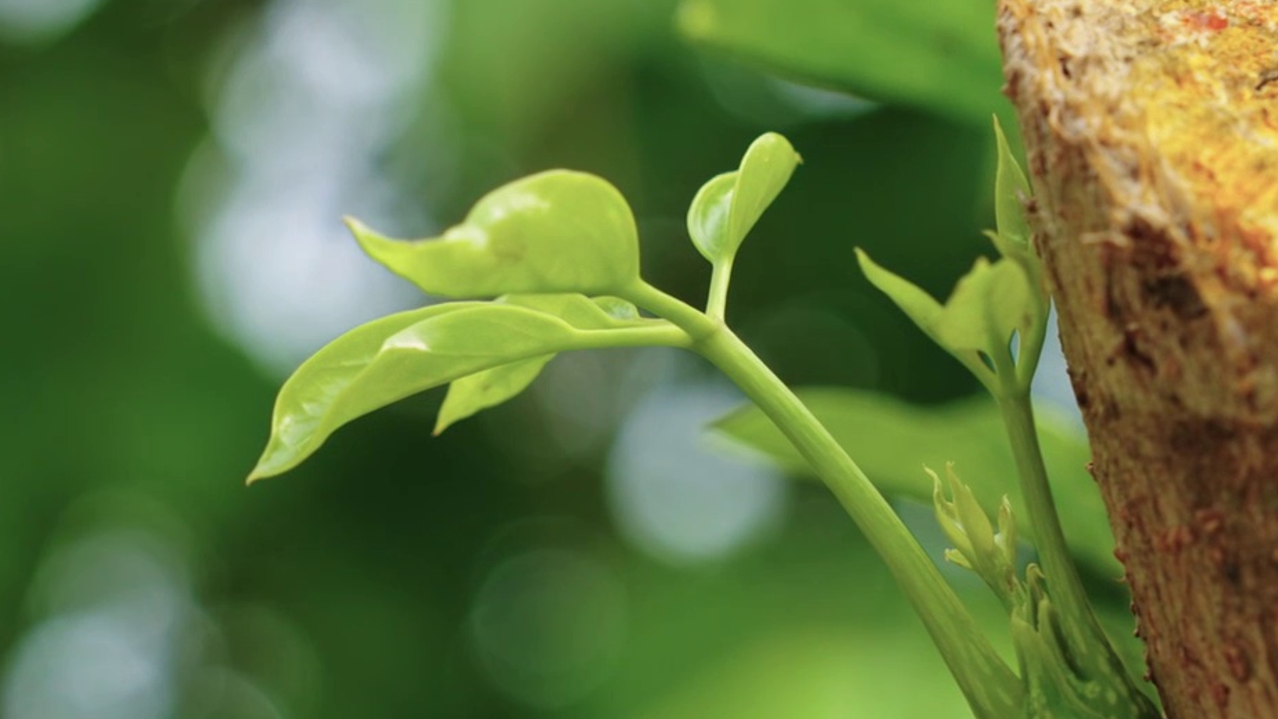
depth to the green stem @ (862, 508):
17.1 cm
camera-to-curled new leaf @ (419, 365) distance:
16.8 cm
